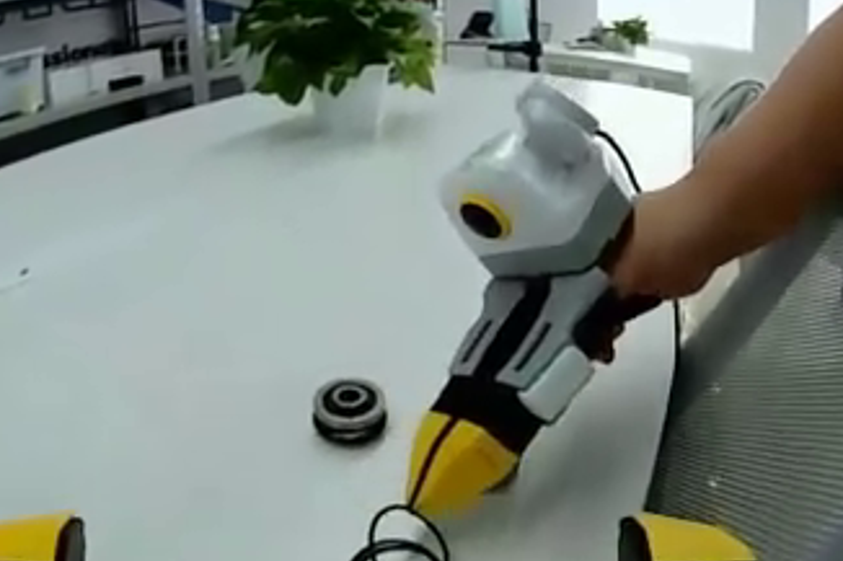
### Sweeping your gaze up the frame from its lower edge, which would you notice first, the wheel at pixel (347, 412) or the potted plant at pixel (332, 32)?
The wheel

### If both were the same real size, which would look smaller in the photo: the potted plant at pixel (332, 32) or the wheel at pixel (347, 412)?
The potted plant

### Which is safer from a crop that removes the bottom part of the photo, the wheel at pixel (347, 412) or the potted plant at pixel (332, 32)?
The potted plant

